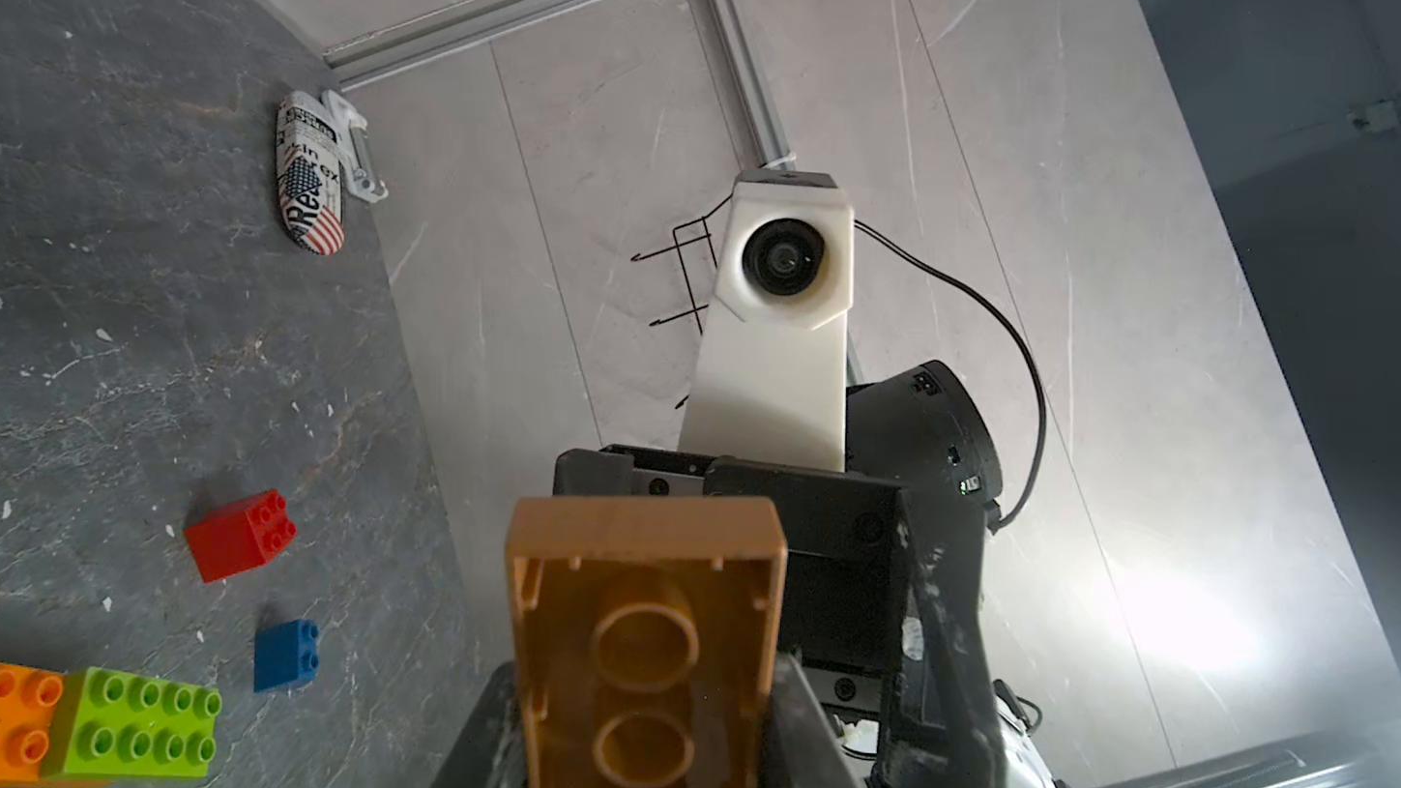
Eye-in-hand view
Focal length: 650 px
> In a camera frame with z pointing forward, is the z-offset from the blue brick near (287, 659) to the green brick near (132, 728) positive or negative?
negative
> Which side should I shove the green brick near (132, 728) from, left or right, so it slides out of the frame across the closer side edge?
right
